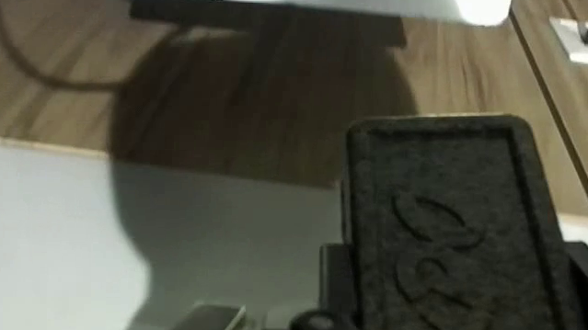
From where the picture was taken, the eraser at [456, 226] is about 15.4 centimeters away.
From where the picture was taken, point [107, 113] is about 69.0 centimeters away.
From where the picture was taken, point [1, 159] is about 61.6 centimeters away.
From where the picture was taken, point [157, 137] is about 66.1 centimeters away.
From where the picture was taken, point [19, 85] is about 72.5 centimeters away.
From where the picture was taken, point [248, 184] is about 60.4 centimeters away.
